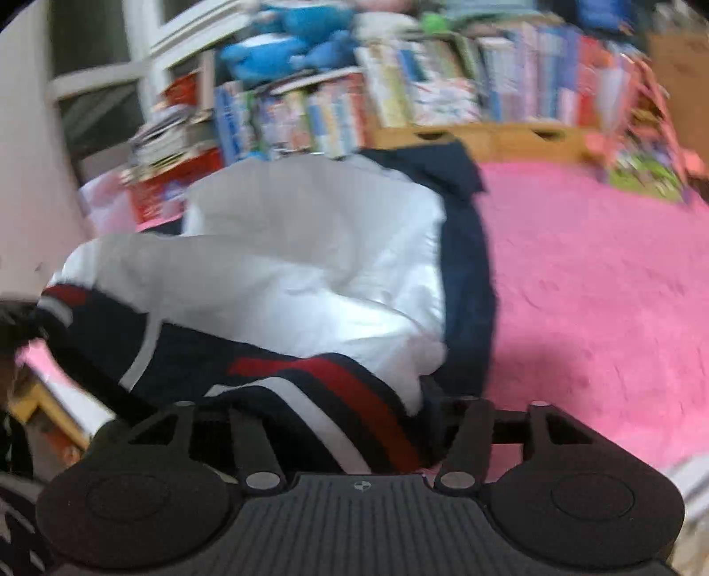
Please verify whether the lens is less than 20 inches from the pink fleece blanket at (598,288). (Y/N) Y
Next, the distance between the spot at pixel (561,217) and the pink fleece blanket at (598,288). Around 6.0 inches
What's the distance to the spot at pixel (613,149) from the camera position? Around 14.3 inches
Based on this photo, what's the distance between the spot at pixel (173,99) and the spot at pixel (172,180)? Around 8.8 inches
Is the spot at pixel (575,270) or is the spot at pixel (471,363) the farther one from the camera? The spot at pixel (575,270)
